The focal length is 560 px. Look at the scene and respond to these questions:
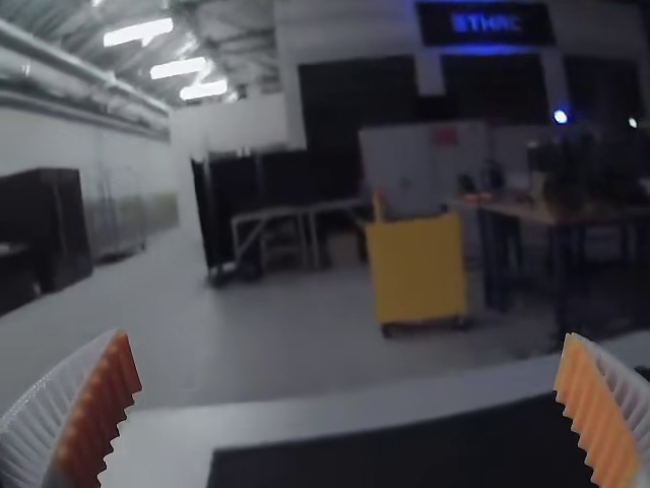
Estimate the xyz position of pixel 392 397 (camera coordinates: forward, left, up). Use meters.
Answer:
(1.282, -0.099, -0.335)

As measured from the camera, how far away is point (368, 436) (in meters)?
1.071

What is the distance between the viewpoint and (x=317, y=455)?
100.5cm

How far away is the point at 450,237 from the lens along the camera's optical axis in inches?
176.89

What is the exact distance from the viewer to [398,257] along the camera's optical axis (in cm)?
456.5

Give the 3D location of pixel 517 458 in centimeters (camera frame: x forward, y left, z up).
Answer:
(88.3, -29.2, -35.6)

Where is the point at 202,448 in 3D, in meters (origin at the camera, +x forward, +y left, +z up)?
(1.075, 0.309, -0.407)

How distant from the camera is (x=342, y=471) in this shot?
0.932 meters

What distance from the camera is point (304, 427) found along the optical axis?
3.786ft

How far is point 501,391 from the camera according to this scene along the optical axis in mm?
1209

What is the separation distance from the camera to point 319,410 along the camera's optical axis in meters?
1.252

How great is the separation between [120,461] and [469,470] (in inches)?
27.69

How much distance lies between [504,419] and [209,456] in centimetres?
59.9

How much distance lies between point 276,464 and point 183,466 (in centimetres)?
19.4

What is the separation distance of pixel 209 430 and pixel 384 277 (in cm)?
348.9

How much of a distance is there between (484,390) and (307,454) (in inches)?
17.93

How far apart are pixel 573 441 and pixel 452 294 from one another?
3711 mm

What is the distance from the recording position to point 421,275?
457.6cm
